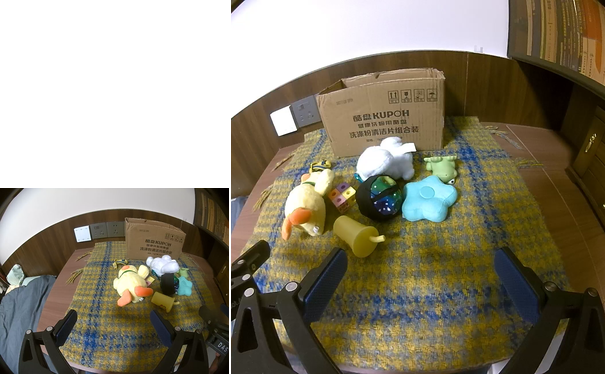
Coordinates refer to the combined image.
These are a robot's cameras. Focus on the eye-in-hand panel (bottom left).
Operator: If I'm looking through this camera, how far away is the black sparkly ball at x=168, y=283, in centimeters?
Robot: around 19.7 cm
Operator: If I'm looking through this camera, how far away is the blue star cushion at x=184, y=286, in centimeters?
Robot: around 20.7 cm
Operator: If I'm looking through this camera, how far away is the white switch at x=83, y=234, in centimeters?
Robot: around 39.3 cm
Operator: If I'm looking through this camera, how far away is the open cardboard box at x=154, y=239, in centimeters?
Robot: around 25.5 cm
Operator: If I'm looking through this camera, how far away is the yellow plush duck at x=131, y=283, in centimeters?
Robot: around 18.8 cm
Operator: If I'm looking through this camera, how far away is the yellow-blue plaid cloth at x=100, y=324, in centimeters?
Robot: around 19.2 cm
